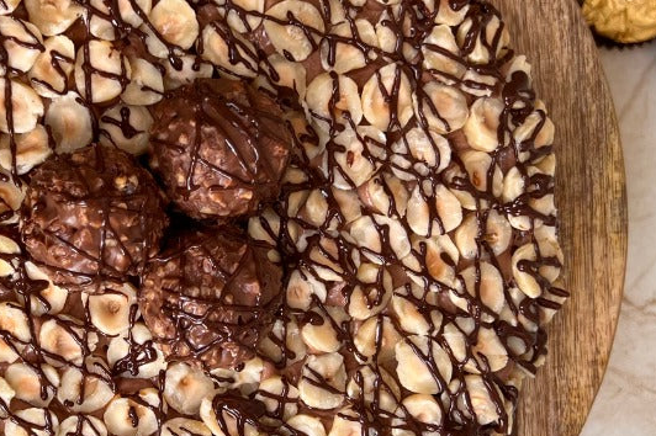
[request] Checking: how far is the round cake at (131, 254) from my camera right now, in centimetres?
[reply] Approximately 34.5 cm.
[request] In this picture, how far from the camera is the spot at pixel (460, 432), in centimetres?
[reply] Approximately 36.7 cm.
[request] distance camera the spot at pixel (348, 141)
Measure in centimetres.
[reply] Approximately 36.6 cm.
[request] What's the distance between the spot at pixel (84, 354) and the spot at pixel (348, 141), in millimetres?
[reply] Approximately 75 mm.
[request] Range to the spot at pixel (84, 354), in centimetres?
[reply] Approximately 36.4 cm.
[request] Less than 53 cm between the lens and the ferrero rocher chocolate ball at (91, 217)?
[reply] Yep.
